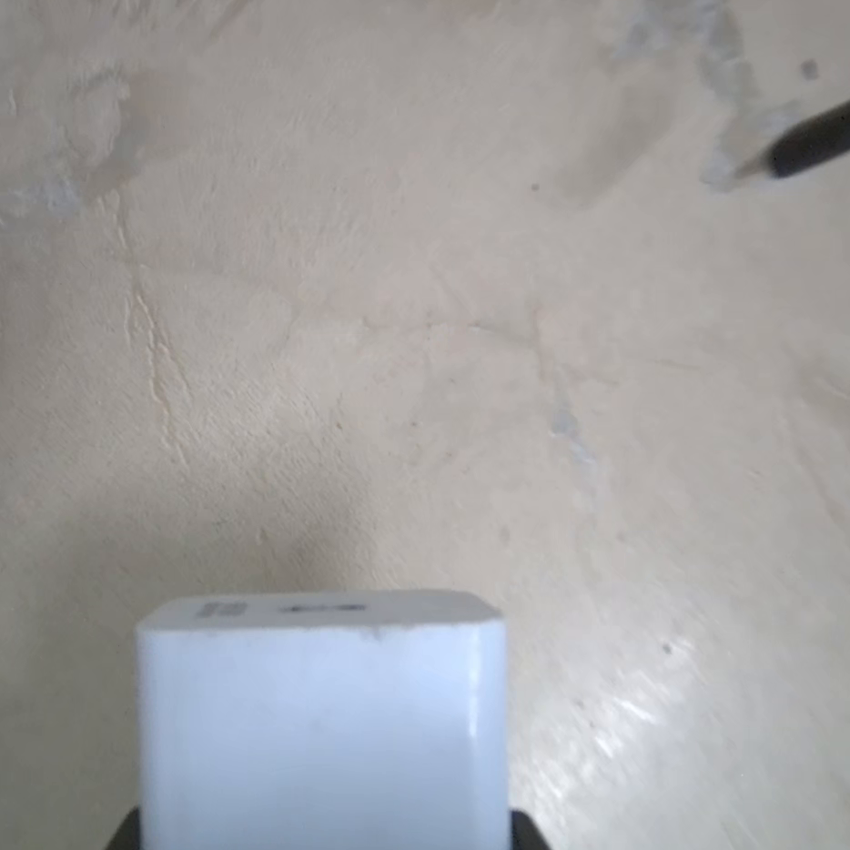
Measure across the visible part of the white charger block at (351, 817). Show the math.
Actual size ≈ 4.4 cm
Opposite edges: (141, 823), (508, 814)
Size in pixels = √((508 - 141)² + (823 - 814)²) = 367 px
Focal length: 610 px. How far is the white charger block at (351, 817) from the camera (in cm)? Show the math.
Distance = focal length · actual size / size in pixels = 610 · 4.4 / 367 = 7.3 cm
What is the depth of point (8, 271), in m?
0.139
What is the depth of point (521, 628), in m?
0.137
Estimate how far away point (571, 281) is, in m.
0.142
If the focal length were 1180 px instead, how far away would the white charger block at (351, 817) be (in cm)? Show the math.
Distance = focal length · actual size / size in pixels = 1180 · 4.4 / 367 = 14.1 cm
